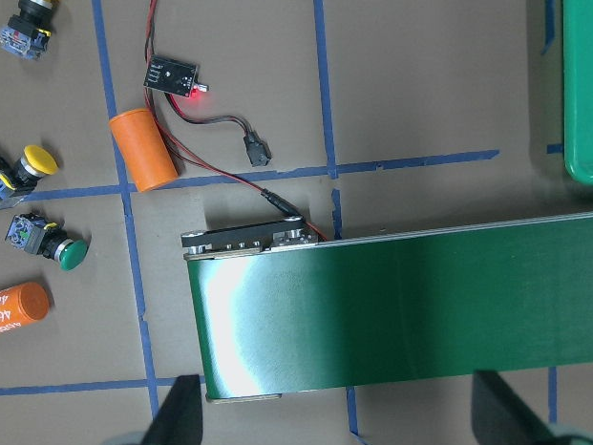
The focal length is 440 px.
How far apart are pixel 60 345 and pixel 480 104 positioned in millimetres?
565

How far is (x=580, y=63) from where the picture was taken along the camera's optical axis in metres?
0.471

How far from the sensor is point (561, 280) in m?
0.434

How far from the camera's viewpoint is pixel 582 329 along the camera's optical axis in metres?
0.440

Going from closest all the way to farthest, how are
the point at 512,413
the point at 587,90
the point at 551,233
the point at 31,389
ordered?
the point at 512,413, the point at 551,233, the point at 587,90, the point at 31,389

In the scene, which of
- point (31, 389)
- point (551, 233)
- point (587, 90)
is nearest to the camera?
point (551, 233)

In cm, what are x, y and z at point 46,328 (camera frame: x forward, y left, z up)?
(53.8, 30.4, -12.9)

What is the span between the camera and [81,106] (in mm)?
500

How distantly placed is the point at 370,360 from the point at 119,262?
0.308 meters

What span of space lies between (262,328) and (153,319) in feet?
0.519

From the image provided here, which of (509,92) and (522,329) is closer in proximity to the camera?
(522,329)

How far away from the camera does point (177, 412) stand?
121 mm

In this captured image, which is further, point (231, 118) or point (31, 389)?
point (31, 389)

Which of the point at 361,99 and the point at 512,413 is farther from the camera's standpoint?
the point at 361,99

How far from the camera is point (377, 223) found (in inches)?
19.86

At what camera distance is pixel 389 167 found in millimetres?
495

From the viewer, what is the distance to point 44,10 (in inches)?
18.28

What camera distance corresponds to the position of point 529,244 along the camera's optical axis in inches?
16.93

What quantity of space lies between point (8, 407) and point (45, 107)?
37.4 cm

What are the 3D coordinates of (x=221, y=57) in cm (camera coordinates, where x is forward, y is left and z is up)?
(48.6, 8.3, 18.0)

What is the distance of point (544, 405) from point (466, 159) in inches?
12.21

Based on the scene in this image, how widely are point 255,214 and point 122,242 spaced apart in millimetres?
160

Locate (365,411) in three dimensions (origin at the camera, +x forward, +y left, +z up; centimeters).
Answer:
(53.6, -8.3, -22.9)
